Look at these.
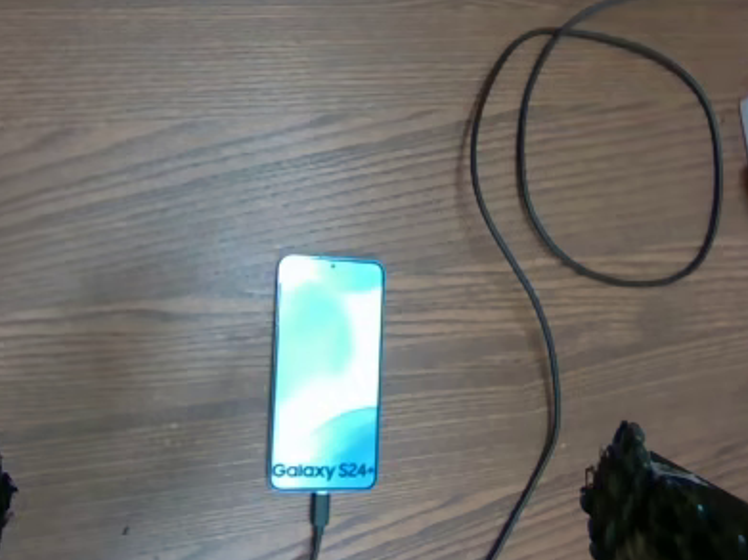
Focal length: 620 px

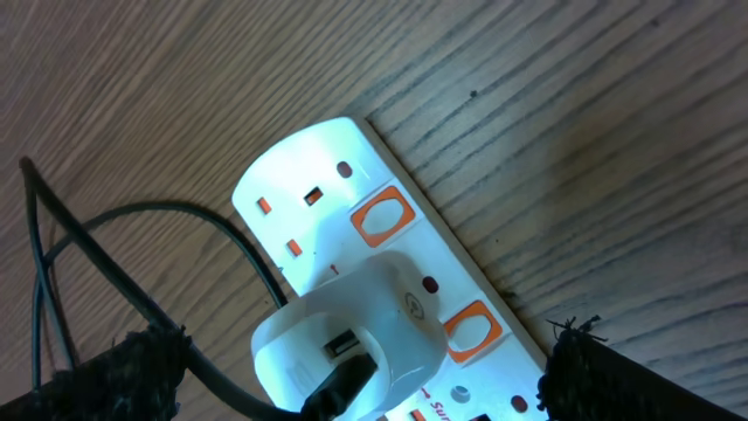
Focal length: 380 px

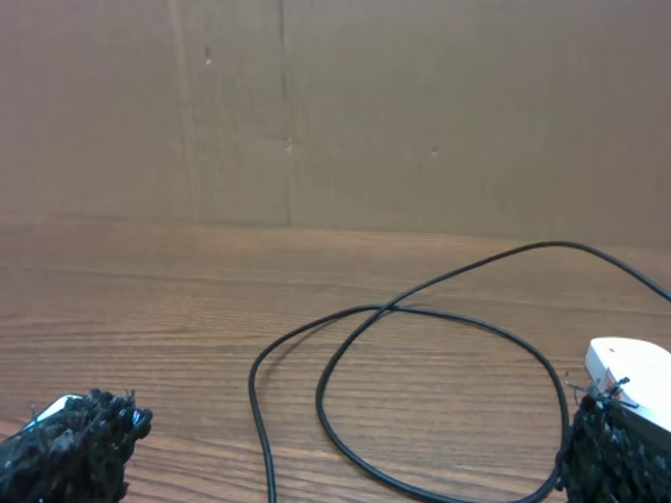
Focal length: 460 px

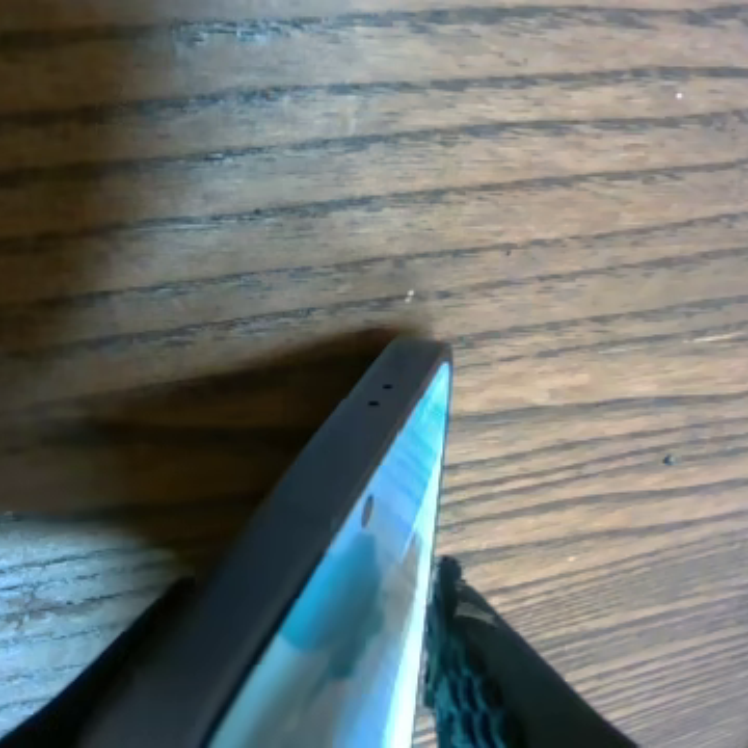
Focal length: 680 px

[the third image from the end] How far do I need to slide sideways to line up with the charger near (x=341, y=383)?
left 8 millimeters
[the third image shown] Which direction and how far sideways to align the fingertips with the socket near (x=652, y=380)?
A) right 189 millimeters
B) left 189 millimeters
A
